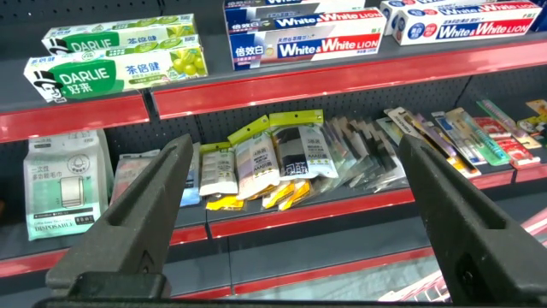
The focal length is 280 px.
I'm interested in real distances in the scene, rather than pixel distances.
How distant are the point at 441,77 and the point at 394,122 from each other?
435 millimetres

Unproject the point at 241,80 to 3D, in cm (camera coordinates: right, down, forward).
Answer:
(-4.2, -10.4, 40.0)

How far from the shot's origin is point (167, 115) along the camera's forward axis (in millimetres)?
402

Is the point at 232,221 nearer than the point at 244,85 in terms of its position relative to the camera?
No

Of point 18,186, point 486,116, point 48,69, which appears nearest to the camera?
point 48,69

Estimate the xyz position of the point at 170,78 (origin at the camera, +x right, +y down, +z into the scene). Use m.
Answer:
(-0.139, -0.106, 0.390)

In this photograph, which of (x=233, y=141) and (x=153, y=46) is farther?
(x=233, y=141)

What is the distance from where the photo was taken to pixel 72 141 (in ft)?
2.329

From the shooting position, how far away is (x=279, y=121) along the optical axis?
0.791m

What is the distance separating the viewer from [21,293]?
0.944 m

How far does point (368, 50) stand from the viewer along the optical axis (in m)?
0.420

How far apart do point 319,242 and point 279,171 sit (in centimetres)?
45.7

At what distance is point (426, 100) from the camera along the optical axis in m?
0.888

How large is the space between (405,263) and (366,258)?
160 mm

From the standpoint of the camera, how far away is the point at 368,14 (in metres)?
0.394

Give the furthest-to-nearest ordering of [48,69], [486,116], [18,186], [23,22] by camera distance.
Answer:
[486,116] → [18,186] → [23,22] → [48,69]

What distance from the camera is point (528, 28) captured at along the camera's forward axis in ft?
1.530

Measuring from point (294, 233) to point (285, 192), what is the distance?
16.15 inches

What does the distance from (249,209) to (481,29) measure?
0.581m

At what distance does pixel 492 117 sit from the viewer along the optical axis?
899 mm

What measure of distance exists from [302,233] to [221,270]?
12.29 inches

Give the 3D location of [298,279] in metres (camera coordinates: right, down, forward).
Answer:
(0.096, 0.436, 0.987)

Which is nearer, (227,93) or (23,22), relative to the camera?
(227,93)
